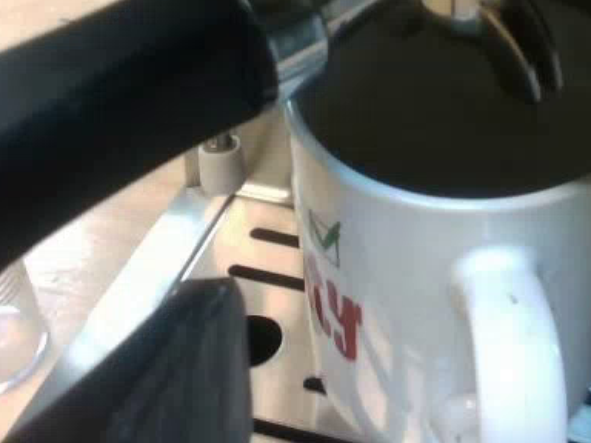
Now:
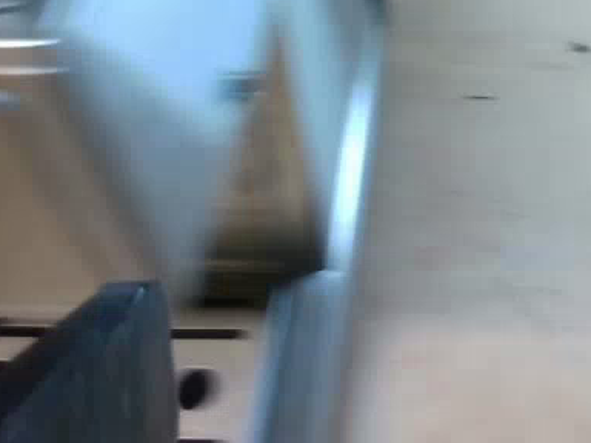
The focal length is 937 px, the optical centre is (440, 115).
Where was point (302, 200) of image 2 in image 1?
out of view
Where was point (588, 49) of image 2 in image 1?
out of view
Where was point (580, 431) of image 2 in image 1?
out of view
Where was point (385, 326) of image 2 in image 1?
out of view
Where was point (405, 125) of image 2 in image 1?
out of view
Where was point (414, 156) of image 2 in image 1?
out of view
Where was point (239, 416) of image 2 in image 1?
out of view
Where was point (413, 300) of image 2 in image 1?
out of view
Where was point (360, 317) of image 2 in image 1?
out of view
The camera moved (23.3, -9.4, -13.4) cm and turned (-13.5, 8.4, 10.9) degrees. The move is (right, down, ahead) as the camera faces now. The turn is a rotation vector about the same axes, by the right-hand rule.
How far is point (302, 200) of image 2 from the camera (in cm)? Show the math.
Match in image 1: out of view, so can't triangulate
Depth by eye ≈ 39.0 cm
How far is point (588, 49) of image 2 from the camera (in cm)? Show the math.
Match in image 1: out of view, so can't triangulate
Depth by eye ≈ 57.5 cm
